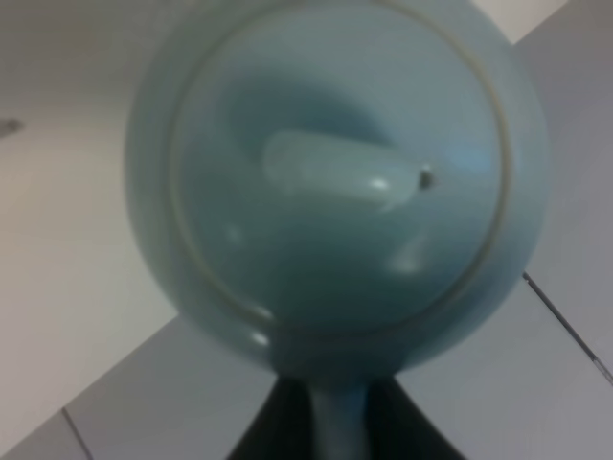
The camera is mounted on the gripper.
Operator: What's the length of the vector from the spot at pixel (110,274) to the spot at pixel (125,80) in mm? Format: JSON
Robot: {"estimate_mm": 123}
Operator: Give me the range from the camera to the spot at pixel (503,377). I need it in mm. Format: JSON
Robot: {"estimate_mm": 410}
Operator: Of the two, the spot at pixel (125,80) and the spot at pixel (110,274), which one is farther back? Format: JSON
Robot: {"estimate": "spot at pixel (110,274)"}
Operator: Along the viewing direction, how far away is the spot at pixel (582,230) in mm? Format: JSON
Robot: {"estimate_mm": 415}
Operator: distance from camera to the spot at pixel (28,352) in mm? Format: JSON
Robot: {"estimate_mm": 300}
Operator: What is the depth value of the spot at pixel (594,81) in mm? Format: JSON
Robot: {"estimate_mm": 421}
